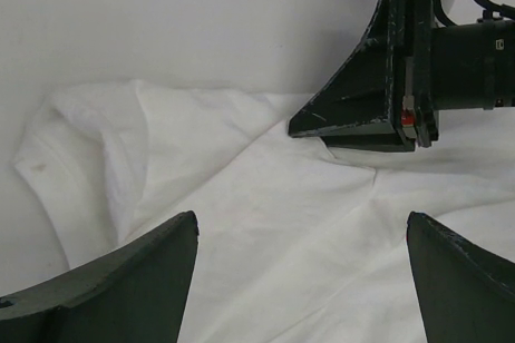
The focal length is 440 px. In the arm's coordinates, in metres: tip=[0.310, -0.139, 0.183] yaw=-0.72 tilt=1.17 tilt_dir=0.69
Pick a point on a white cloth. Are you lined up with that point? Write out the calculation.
White cloth: pixel (301, 337)
Spot straight below the gripper: (223, 252)
Error right in the picture ≈ 0.056 m
Error up in the picture ≈ -0.056 m
Picture right, in the arm's axes = (cos(yaw), sin(yaw)) = (cos(-0.72), sin(-0.72)) = (0.752, -0.659)
Picture up, in the arm's axes = (-sin(yaw), cos(yaw)) = (0.659, 0.752)
Move = error right * picture right + error up * picture up = 0.056 * (0.752, -0.659) + (-0.056) * (0.659, 0.752) = (0.005, -0.079) m
Goal = tip + move = (0.310, -0.139) + (0.005, -0.079) = (0.315, -0.218) m
Distance to move = sqrt(0.005^2 + (-0.079)^2) = 0.079 m
Lined up (within 0.02 m)? 0.079 >= 0.02, so no
